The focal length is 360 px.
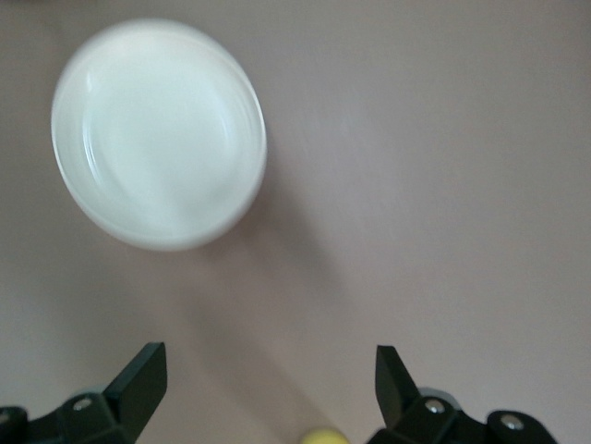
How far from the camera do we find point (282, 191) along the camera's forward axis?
366 millimetres

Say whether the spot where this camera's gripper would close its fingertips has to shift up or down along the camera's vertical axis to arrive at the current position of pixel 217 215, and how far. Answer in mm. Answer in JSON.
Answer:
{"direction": "up", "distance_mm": 67}

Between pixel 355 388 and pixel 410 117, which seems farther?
pixel 355 388

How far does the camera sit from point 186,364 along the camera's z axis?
1.316ft

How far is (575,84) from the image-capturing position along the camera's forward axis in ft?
1.13

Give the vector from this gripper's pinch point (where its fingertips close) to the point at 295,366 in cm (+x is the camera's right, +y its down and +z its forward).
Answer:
(0.8, 10.1, 23.7)

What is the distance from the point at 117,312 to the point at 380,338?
0.29 metres

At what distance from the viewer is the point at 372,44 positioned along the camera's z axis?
340 millimetres

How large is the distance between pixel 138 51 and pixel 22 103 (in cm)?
13.2

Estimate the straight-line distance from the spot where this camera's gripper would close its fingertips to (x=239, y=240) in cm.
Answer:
22.1

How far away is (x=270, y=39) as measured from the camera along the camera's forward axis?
1.111 feet

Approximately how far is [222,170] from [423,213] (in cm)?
20.9

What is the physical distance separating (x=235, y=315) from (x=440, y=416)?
12.35 inches

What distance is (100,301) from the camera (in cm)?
38.8

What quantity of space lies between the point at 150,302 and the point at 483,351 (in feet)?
1.22

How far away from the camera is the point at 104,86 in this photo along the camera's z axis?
0.34 m

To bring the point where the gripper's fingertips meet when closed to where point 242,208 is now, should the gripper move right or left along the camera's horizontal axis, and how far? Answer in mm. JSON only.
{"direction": "left", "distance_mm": 44}

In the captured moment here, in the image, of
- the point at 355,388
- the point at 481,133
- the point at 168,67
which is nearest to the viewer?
the point at 168,67

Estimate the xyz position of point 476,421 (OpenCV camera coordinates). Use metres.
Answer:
(0.053, 0.059, 0.105)

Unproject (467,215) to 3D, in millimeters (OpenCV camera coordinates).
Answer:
(176, -8, 369)

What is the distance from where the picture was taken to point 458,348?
0.40m

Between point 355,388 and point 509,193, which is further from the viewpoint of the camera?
point 355,388

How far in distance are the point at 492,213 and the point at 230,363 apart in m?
0.33

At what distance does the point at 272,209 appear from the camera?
1.212 ft

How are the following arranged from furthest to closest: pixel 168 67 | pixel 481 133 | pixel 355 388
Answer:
pixel 355 388 > pixel 481 133 > pixel 168 67

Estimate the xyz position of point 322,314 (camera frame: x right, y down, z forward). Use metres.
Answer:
(0.027, 0.099, 0.389)

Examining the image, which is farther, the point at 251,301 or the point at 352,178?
the point at 251,301
